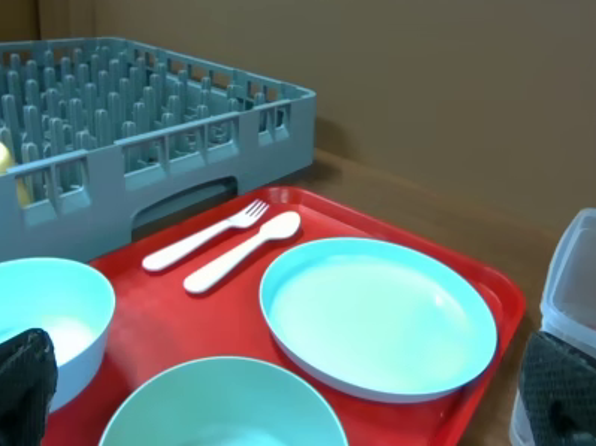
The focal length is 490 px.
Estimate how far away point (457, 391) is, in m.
0.33
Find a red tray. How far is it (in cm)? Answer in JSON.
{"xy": [175, 327], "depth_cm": 36.4}
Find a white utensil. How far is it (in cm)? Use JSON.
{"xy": [281, 227], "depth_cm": 49.6}
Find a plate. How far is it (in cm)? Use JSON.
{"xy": [380, 321], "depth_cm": 38.6}
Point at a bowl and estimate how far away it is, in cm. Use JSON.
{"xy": [48, 294], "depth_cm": 34.4}
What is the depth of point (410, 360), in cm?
35.2
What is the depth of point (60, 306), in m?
0.34
